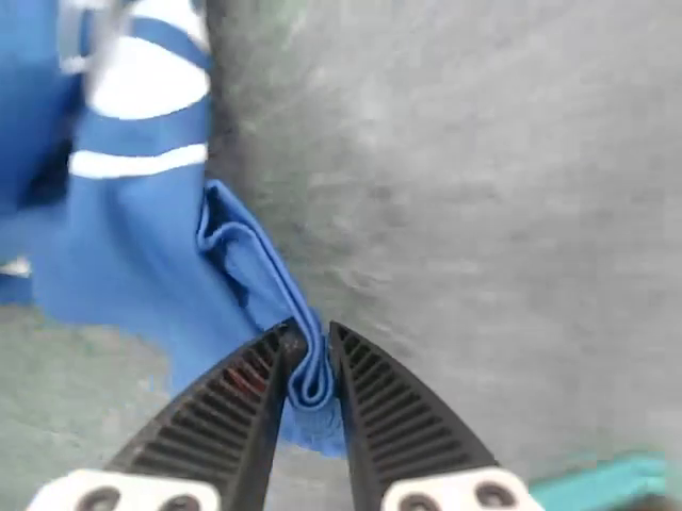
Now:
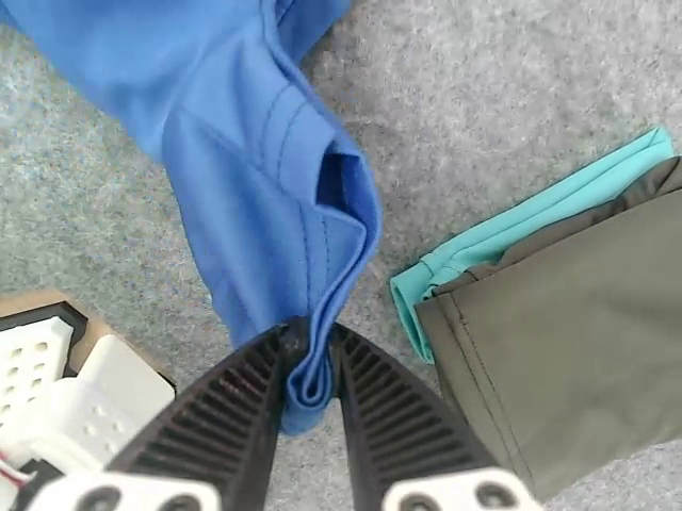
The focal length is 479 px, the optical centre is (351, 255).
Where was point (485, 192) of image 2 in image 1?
hidden
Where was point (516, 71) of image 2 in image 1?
[524, 394]
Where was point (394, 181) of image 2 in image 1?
hidden
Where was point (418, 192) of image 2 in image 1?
hidden
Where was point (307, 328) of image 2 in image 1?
moved
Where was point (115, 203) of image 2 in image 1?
hidden
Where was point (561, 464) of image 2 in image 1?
out of view
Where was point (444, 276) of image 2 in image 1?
out of view
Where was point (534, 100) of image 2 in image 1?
[540, 418]
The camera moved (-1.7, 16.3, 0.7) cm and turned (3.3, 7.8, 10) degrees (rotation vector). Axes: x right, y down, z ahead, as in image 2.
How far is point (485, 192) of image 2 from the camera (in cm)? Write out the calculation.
In image 1: hidden, so can't triangulate
Depth by eye: about 25.5 cm
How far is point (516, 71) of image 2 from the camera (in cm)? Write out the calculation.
In image 1: (524, 394)
Lens distortion: small
With the camera's turn undone = (524, 394) rotated by (-3.3, -7.8, -10) degrees = (479, 392)
Disparity in y = 392 - 71 = 321 px
Pixels from centre = 392 - 255 = 137 px
Depth = (focal length * move down - pixels from centre * move ahead) / disparity = (479 * 16.3 - 137 * 0.7) / 321 = (7807.7 - 95.9) / 321 = 7711.8 / 321 = 24.0 cm
